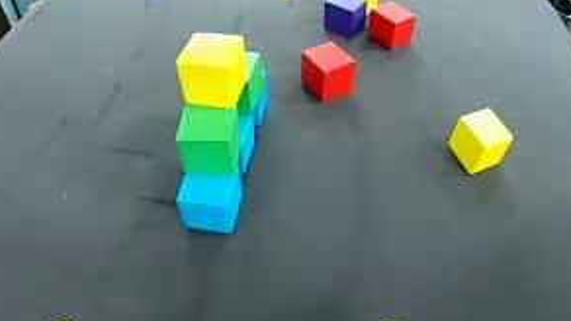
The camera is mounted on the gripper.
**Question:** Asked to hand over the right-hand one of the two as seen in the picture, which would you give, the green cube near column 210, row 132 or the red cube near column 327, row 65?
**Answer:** the red cube

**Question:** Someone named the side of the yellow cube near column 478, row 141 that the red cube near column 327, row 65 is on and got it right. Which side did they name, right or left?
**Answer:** left

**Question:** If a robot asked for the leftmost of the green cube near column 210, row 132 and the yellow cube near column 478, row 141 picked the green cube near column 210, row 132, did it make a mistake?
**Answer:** no

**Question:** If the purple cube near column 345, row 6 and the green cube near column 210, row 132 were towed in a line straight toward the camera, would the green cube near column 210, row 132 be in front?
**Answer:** yes

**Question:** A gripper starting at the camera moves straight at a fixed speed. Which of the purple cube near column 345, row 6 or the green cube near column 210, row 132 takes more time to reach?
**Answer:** the purple cube

